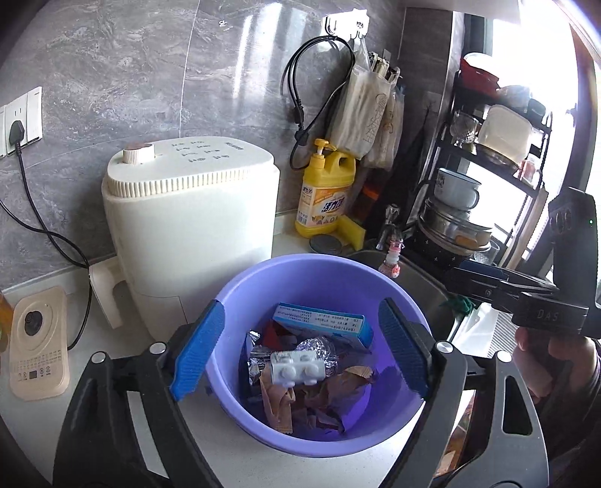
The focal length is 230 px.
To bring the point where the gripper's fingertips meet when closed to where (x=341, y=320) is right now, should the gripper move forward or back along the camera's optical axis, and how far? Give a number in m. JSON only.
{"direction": "forward", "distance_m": 0.083}

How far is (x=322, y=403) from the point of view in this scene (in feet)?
0.617

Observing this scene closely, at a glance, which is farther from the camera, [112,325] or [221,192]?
[112,325]

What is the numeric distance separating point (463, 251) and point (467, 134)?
0.302 m

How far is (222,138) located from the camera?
304 mm

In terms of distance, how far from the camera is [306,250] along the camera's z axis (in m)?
0.542

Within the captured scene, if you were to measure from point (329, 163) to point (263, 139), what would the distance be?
0.519 feet

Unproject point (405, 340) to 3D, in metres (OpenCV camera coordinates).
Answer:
(0.045, 0.042, 0.084)

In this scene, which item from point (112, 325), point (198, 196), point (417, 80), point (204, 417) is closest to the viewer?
point (198, 196)

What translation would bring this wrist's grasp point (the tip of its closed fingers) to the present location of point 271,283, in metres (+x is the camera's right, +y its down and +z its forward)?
(-0.030, 0.010, 0.105)

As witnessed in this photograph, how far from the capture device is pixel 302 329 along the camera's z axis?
9.06 inches

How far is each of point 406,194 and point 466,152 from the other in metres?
0.217

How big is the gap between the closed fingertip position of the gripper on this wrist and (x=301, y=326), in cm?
11.2

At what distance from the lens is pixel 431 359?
0.067 meters

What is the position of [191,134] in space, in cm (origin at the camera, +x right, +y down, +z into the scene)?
(-18.8, -18.4, 33.8)

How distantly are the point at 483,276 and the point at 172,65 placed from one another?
0.466m

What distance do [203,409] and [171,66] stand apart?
0.497m

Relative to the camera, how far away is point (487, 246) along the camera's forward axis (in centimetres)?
46.3

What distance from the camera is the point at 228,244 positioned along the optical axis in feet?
0.728

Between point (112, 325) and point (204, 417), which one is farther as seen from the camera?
point (112, 325)

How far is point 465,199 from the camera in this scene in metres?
0.481

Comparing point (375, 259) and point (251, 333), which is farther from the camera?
point (375, 259)

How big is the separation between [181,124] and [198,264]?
10.39 inches

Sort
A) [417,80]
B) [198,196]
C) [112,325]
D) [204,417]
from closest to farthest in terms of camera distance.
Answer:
[198,196], [204,417], [112,325], [417,80]

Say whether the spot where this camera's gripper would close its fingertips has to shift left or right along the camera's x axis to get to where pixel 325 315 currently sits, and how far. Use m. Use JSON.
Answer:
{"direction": "right", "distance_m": 0.026}

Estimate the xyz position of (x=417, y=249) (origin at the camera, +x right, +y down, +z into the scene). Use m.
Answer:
(0.318, 0.022, 0.569)

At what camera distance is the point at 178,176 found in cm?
16.0
